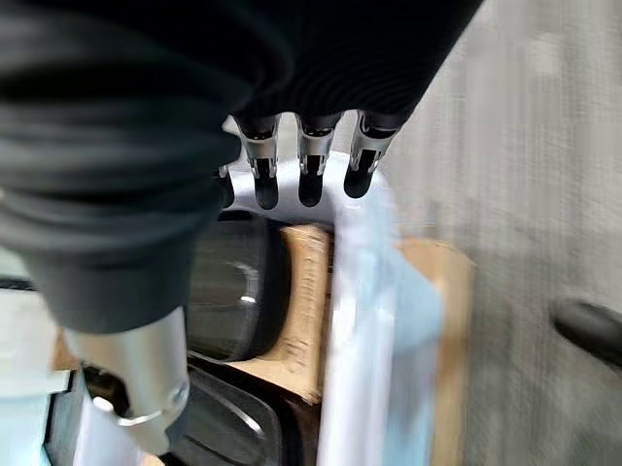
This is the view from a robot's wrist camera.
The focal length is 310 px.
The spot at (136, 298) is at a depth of 61 mm.
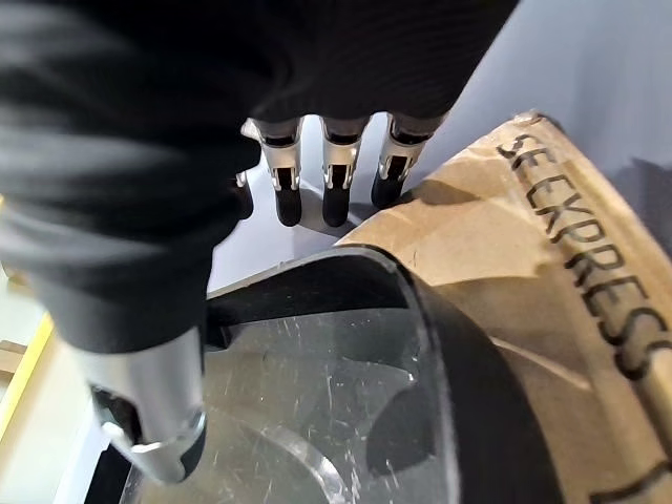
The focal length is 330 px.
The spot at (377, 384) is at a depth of 126 mm.
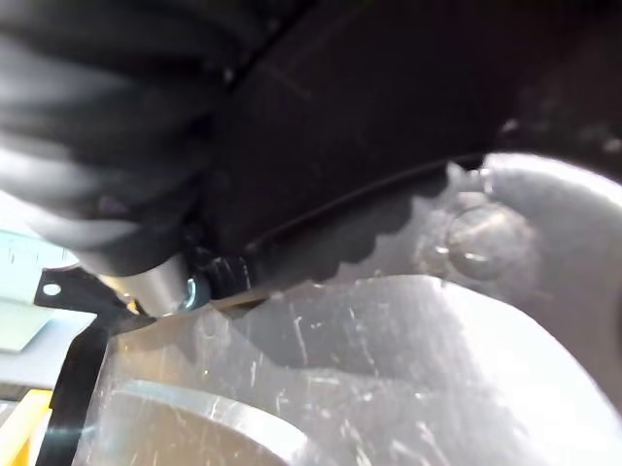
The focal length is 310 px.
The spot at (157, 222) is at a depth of 80 mm.
